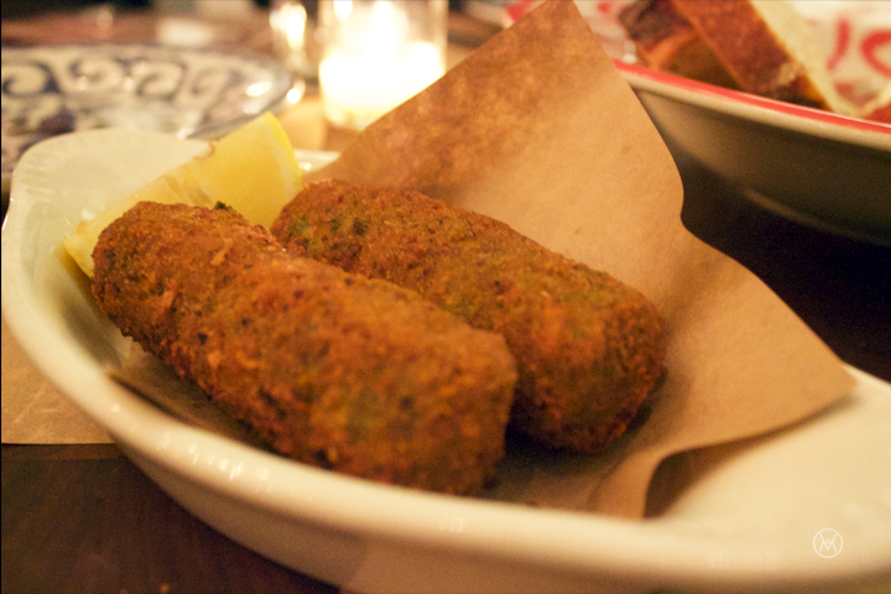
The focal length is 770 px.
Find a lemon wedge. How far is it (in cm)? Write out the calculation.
Position in the image: (213, 181)
Edges: (62, 243), (292, 151)
Apparent span = √((292 − 62)² + (243 − 151)²) = 248 px
Physical span ≈ 5.8 cm
Distance from the camera = focal length × physical span ÷ apparent span = 770 × 5.8 ÷ 248 = 18.0 cm
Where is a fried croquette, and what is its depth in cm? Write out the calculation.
Position in the image: (308, 350)
Edges: (97, 246), (501, 447)
Apparent span = √((501 − 97)² + (447 − 246)²) = 451 px
Physical span ≈ 7.0 cm
Distance from the camera = focal length × physical span ÷ apparent span = 770 × 7.0 ÷ 451 = 12.0 cm
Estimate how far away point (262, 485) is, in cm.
9.9
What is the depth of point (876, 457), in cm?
11.0
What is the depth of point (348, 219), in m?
0.161
